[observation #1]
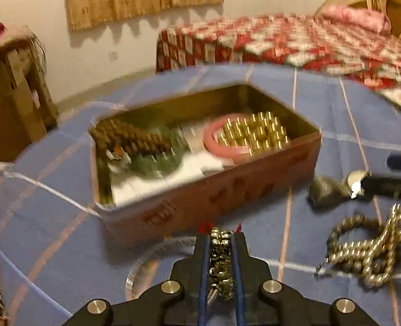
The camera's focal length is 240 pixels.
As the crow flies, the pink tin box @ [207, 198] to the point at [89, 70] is 2.25 metres.
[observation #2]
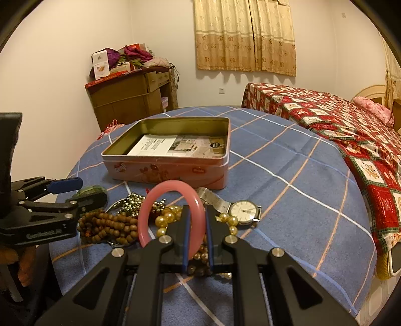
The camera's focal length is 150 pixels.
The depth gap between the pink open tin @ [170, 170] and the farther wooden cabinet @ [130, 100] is 0.89 metres.
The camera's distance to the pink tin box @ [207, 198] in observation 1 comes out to 0.18 metres.
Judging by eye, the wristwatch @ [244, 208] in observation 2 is 0.16 metres from the camera.
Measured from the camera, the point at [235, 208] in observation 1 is 0.20 metres away.
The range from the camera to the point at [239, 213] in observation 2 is 0.16 metres.
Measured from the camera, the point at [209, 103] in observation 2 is 2.22 metres away.
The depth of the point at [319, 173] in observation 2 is 0.19 metres.
